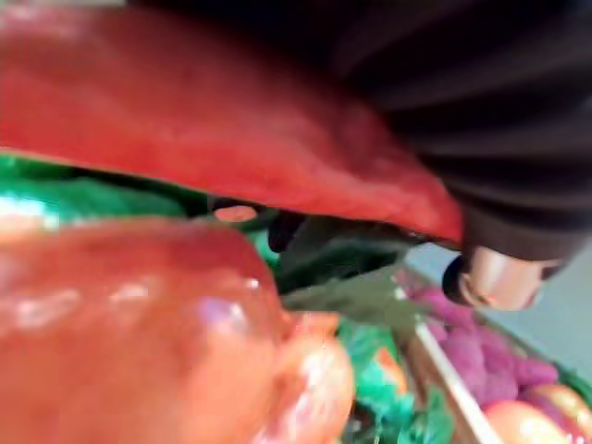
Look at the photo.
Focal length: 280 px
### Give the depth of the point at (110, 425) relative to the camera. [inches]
About 3.1 inches

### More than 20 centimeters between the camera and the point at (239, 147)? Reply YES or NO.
NO

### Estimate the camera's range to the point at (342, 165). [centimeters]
About 7.4 centimeters

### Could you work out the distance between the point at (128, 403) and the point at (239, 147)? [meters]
About 0.082 meters

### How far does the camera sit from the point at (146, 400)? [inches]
About 3.4 inches

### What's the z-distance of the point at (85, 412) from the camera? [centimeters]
About 7.8 centimeters

